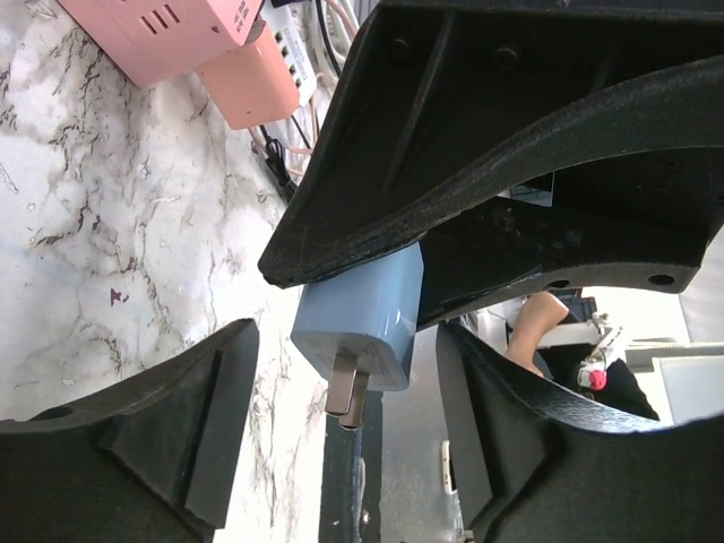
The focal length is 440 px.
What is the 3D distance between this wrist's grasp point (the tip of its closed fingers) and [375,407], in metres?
0.325

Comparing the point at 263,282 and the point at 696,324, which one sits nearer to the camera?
the point at 263,282

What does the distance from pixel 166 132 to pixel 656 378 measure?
2843mm

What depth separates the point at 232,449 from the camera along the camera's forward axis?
0.121 meters

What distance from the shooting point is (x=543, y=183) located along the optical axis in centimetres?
15.3

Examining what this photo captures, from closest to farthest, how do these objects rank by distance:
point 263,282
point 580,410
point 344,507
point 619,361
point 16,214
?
point 580,410 < point 16,214 < point 263,282 < point 344,507 < point 619,361

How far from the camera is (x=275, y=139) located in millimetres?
299

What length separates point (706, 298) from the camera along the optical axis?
8.707 ft

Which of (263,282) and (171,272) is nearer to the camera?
(171,272)

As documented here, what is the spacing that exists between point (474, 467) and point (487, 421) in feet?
0.059

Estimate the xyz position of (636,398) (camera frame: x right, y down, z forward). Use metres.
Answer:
(0.705, 0.317, 1.144)

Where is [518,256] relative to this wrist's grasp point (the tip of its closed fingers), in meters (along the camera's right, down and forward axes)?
(0.059, -0.026, 0.002)

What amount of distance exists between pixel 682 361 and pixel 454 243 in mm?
2883

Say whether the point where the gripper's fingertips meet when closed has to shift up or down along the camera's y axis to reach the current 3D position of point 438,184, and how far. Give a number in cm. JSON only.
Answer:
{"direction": "up", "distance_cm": 4.1}

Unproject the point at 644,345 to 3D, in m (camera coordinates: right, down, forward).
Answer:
(1.577, 0.388, 2.487)

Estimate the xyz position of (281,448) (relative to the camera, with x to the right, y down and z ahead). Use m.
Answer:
(-0.055, 0.112, 0.288)

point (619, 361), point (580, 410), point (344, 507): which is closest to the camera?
point (580, 410)

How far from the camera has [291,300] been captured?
0.323 metres

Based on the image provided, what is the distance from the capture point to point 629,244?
143mm

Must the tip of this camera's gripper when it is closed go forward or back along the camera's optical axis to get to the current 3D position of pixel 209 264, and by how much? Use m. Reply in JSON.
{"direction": "forward", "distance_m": 0.095}

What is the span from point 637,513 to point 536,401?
0.033 m

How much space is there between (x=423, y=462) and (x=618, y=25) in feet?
1.935

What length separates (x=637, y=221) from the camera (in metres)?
0.145

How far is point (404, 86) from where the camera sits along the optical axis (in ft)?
0.404

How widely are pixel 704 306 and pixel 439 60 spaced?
324.8cm

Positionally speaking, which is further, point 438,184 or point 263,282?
point 263,282

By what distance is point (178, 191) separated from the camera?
228 millimetres
